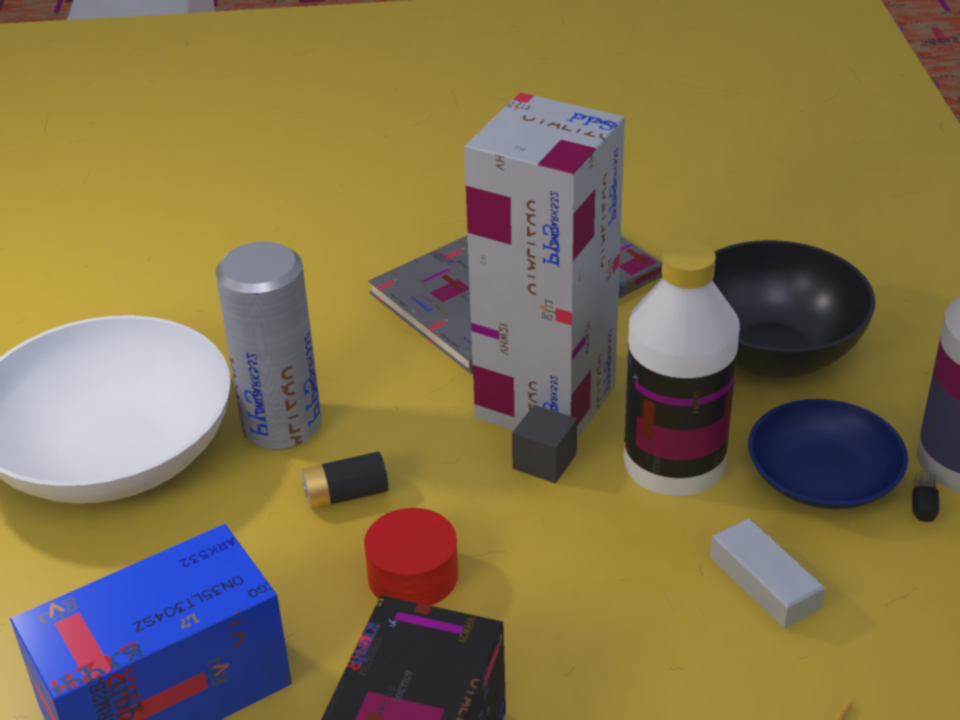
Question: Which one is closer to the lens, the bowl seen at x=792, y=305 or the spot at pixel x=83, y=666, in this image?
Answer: The spot at pixel x=83, y=666.

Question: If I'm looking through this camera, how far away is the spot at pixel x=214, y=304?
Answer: 43.8 inches.

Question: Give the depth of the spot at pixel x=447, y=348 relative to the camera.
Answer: 41.7 inches.

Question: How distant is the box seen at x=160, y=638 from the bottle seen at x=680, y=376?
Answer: 13.0 inches.

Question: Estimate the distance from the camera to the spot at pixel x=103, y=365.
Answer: 40.5 inches.

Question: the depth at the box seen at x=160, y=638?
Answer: 30.2 inches.

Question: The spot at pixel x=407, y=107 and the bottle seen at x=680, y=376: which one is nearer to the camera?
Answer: The bottle seen at x=680, y=376.

